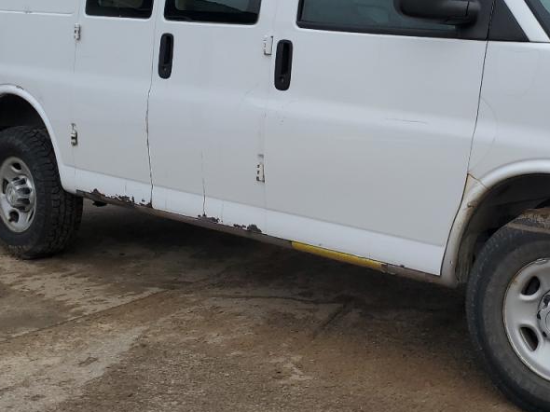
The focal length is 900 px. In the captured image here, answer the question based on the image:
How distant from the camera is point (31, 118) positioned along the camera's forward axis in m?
6.09

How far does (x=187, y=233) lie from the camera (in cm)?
687

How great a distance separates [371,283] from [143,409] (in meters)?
1.98

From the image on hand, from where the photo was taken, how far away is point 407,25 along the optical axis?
12.4 ft

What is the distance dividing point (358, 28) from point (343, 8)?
0.49 feet

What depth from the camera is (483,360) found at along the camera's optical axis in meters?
3.66

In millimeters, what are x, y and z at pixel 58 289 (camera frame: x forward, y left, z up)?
(5560, 1252, -479)

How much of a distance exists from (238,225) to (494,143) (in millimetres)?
1573

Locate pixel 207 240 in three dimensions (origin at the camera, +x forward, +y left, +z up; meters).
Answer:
(6.59, 0.47, -0.24)

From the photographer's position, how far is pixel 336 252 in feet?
13.7

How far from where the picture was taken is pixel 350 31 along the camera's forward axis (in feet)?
13.0

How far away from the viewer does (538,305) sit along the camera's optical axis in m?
3.49

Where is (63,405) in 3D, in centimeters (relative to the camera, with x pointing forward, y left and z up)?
(388, 84, -80)

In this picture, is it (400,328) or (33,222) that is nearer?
(400,328)

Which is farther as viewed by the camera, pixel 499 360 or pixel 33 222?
pixel 33 222

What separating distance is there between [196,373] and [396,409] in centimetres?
95

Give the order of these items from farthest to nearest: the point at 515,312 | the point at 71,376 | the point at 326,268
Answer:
the point at 326,268, the point at 71,376, the point at 515,312

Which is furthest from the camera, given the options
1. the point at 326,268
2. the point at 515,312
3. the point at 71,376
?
the point at 326,268

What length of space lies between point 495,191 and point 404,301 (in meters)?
1.61

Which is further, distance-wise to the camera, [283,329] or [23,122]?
[23,122]

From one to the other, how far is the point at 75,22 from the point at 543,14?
3.04m

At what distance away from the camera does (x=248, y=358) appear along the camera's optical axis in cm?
431

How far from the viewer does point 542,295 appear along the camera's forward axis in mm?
3471
